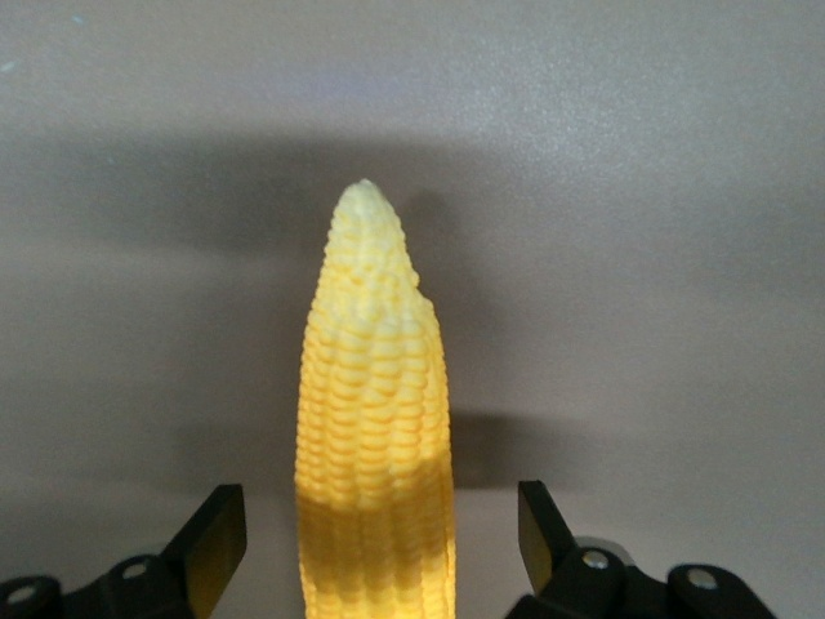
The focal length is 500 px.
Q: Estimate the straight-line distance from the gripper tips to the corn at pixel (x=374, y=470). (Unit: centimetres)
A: The Euclidean distance from the gripper fingertips to the corn is 4.8cm.
